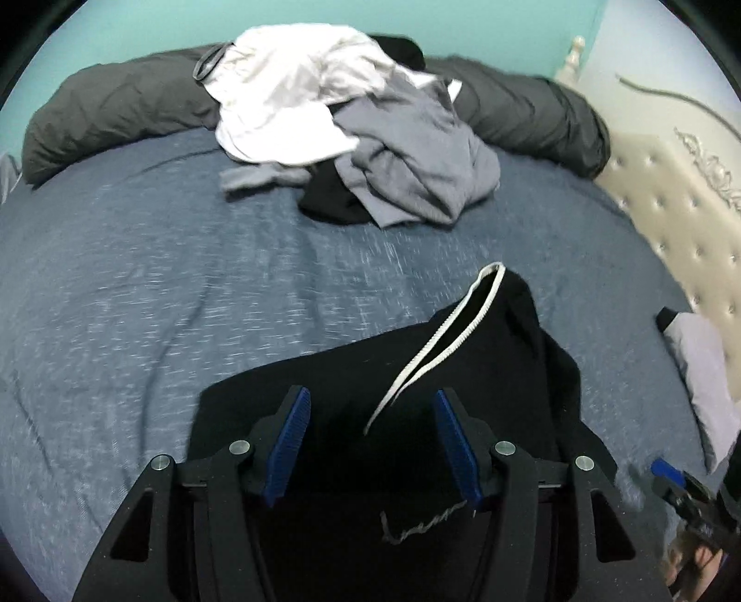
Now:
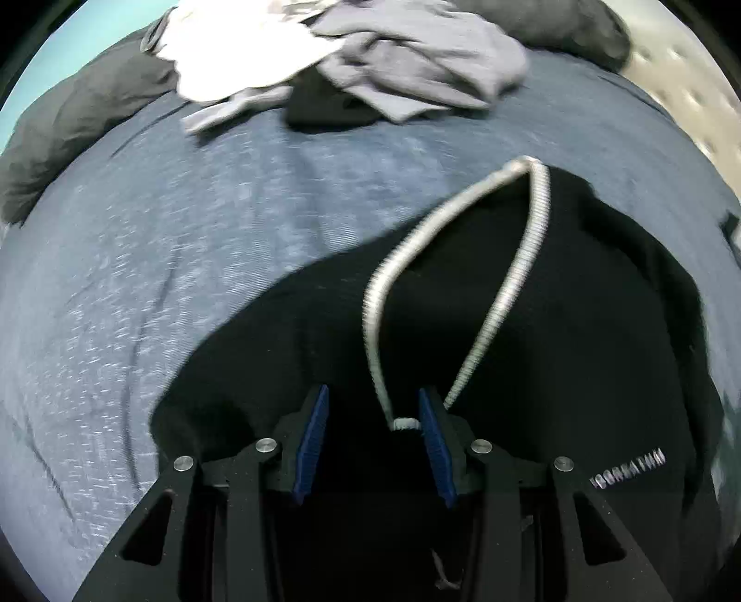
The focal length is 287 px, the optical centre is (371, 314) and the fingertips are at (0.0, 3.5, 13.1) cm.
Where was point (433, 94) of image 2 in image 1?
[413, 206]
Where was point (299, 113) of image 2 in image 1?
[312, 202]
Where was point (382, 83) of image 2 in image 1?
[377, 190]
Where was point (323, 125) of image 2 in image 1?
[327, 217]
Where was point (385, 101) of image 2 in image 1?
[376, 206]
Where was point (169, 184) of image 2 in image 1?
[202, 228]
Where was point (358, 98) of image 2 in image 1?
[358, 199]
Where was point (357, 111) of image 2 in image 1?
[355, 211]
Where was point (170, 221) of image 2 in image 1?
[202, 261]
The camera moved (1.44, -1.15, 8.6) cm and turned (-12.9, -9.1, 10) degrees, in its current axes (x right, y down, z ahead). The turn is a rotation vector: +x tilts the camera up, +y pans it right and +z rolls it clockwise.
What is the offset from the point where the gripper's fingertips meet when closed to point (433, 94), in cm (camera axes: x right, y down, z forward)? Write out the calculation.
Match in image 1: (413, 206)
Lens distortion: too large to triangulate
Depth by eye ≈ 20.6 cm
Right of the camera ≈ 5.9 cm
Down from the camera ≈ -20.7 cm
Offset = (right, down, depth) - fingertips = (5.9, -20.7, 20.6) - (0.0, 3.5, 13.1) = (5.9, -24.2, 7.5) cm
Would the fingertips close on that exact spot? no
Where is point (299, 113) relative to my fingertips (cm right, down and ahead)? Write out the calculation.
Match in image 1: (312, 202)
Lens distortion: too large to triangulate
Depth by eye ≈ 20.3 cm
Right of the camera ≈ -6.4 cm
Down from the camera ≈ -17.9 cm
Offset = (right, down, depth) - fingertips = (-6.4, -17.9, 20.3) - (0.0, 3.5, 13.1) = (-6.4, -21.4, 7.2) cm
Would the fingertips close on that exact spot? no
